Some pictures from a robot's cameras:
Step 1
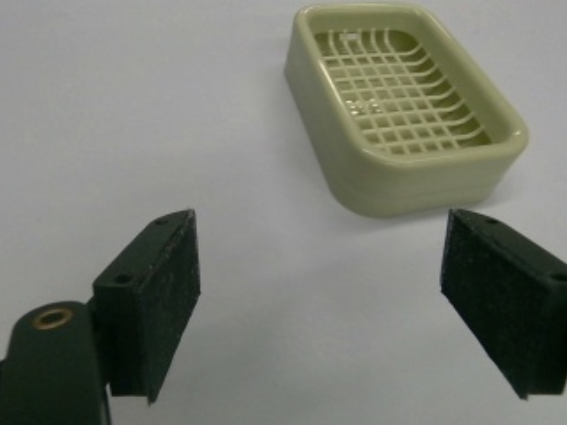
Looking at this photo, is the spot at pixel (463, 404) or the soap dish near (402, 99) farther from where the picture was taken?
The soap dish near (402, 99)
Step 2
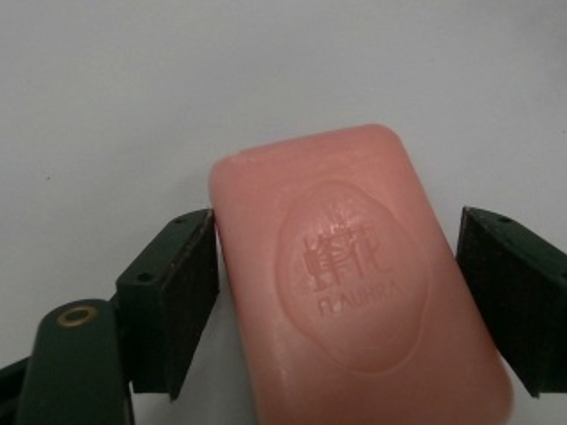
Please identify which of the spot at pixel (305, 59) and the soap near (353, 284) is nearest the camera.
The soap near (353, 284)
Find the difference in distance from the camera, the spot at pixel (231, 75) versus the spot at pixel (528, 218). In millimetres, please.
24 mm
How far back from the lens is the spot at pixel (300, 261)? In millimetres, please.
84 mm
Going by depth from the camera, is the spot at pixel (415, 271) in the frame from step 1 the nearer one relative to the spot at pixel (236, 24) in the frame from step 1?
Yes
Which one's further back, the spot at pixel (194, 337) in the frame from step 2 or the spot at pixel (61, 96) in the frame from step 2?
The spot at pixel (61, 96) in the frame from step 2
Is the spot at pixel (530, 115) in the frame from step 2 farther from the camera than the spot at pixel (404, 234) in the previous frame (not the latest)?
No
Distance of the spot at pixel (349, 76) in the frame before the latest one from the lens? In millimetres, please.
207 mm
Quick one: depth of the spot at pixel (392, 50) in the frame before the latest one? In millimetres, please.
227 mm
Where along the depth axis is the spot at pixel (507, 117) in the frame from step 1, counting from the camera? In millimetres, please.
177 mm
